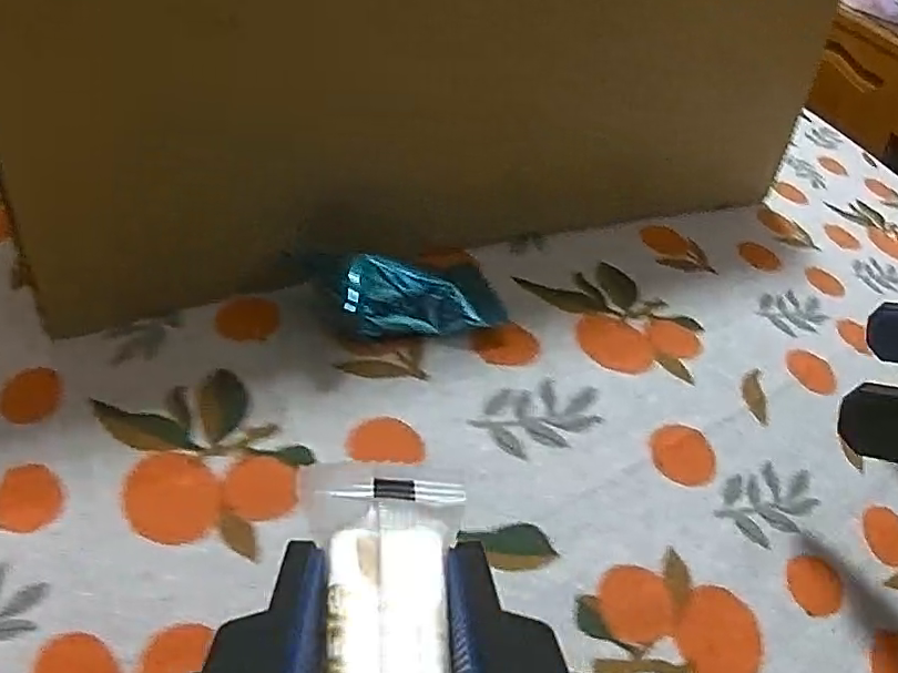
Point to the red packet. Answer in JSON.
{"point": null}

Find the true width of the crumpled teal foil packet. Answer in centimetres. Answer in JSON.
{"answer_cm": 2.2}

